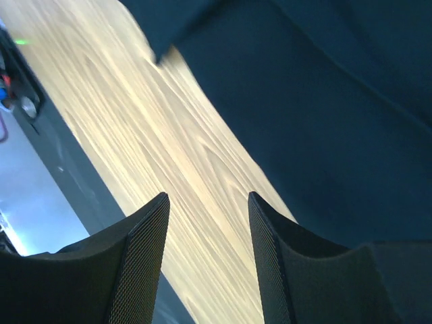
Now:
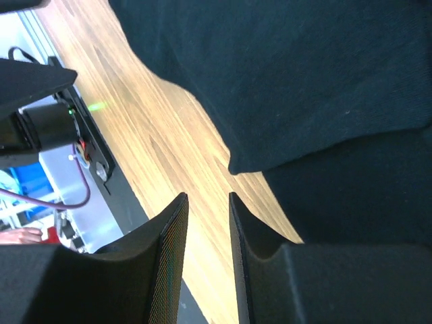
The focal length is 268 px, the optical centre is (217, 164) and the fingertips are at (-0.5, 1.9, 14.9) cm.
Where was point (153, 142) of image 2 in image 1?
[88, 61]
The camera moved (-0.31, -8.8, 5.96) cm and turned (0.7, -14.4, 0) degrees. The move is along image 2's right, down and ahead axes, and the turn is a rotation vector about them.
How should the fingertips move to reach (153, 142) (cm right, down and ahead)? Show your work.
Match in image 1: (88, 61)
Lens distortion: small
Corrected for the turn = (88, 61) rotated by (-0.7, 14.4, 0) degrees = (164, 73)
Shift in y = 73 − 142 = -69 px
Pixels from centre = 73 − 164 = -91 px
Depth = (focal length × move down − pixels from centre × move ahead) ÷ shift = (268 × (-8.8) − (-91) × 5.96) ÷ (-69) = (-2358.4 − (-542.36)) ÷ (-69) = -1816.04 ÷ (-69) = 26.3 cm
Right of the camera = (x − centre x) × depth ÷ focal length = (153 − 217) × 26.3 ÷ 268 = -6.3 cm
Down from the camera = (y − centre y) × depth ÷ focal length = (142 − 164) × 26.3 ÷ 268 = -2.2 cm
From the fingertips = (right, down, depth) − fingertips = (-6.3, -2.2, 26.3) − (-0.5, 1.9, 14.9) = (-5.8, -4.1, 11.4) cm
Between the fingers? no
